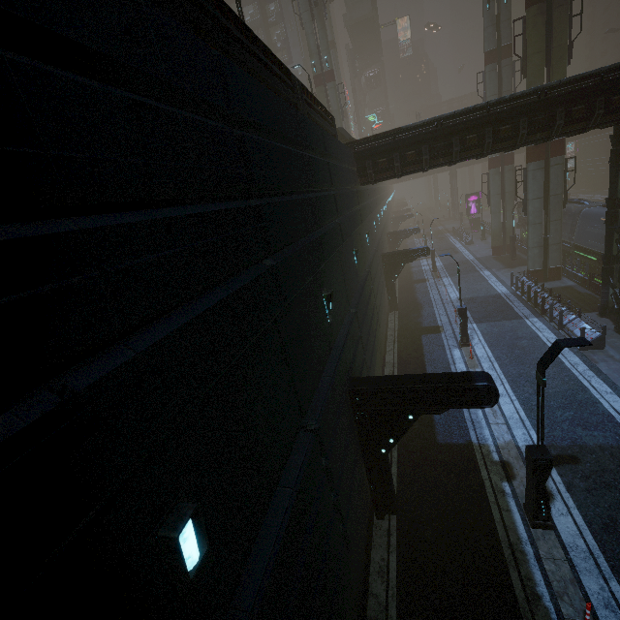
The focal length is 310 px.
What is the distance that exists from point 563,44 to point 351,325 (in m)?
24.3

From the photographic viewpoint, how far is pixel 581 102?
12992 mm

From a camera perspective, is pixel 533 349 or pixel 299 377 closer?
pixel 299 377

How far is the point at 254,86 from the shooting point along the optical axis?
16.2ft

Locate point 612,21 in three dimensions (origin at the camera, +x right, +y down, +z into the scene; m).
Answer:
(70.62, -67.23, 72.31)

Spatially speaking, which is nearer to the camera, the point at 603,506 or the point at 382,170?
the point at 603,506

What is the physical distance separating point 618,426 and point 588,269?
1712 centimetres

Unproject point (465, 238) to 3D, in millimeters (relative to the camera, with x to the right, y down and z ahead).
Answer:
(21160, -9690, 42188)

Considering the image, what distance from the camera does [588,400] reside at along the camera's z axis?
12.5m

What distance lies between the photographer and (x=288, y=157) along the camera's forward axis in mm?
6082

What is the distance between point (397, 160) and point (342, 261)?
300 inches

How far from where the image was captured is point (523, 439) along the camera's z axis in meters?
11.5

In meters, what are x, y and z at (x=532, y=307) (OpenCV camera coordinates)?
(15.15, -0.17, 21.12)

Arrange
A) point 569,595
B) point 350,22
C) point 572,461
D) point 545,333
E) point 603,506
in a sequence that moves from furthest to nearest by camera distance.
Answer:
point 350,22 > point 545,333 > point 572,461 > point 603,506 > point 569,595

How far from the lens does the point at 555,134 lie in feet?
44.5

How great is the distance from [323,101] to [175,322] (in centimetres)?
3768

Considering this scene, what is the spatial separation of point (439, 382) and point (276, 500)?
5.07 meters

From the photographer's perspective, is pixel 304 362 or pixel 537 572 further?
pixel 537 572

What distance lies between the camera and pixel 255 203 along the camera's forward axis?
182 inches

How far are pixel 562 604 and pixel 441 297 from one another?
21.7 m

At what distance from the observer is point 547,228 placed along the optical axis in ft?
77.0

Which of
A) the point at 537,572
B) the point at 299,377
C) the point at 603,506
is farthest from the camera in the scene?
the point at 603,506

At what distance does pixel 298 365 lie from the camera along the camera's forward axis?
5.88 metres
